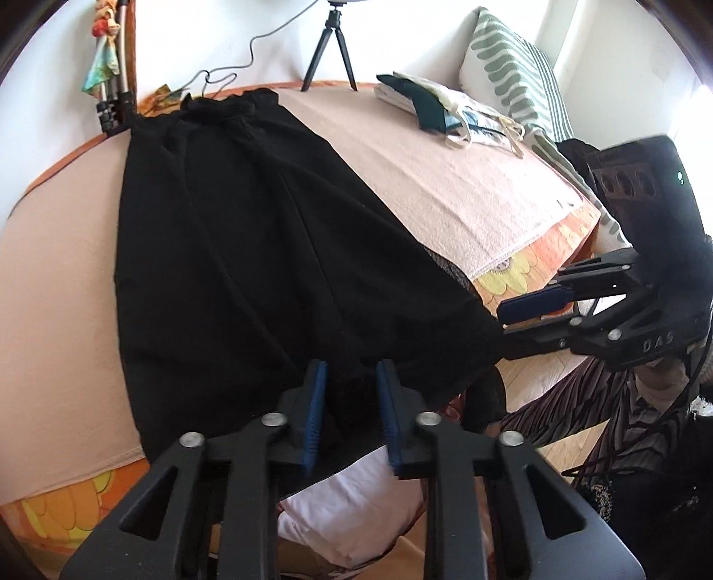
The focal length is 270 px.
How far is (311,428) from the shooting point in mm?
76

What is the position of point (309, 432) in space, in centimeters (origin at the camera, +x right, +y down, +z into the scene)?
(-1.2, 4.0, 7.4)

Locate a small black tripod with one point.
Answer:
(333, 18)

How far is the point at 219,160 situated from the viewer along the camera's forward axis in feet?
0.724

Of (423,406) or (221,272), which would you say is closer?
(423,406)

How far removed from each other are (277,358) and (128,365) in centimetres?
8.7

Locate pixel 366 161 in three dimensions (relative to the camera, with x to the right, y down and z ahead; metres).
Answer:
(0.016, -0.142, 0.263)

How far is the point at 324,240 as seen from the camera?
0.178 meters

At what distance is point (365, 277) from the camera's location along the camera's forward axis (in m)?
0.166

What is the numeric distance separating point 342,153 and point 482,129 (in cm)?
33.0

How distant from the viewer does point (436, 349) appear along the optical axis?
0.146 m

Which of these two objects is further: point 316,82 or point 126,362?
point 316,82

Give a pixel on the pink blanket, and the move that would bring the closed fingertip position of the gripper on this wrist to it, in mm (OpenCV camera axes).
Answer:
(446, 179), offset (108, -169, 148)

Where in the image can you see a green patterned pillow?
[513,76]

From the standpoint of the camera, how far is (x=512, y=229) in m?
0.250

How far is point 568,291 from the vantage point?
114 mm

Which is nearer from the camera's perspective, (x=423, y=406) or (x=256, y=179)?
(x=423, y=406)

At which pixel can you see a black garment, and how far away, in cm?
[250,250], 16.4 cm

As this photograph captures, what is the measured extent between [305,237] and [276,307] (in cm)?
5.4

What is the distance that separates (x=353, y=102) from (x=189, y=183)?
361 mm

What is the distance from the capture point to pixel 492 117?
42.5 cm
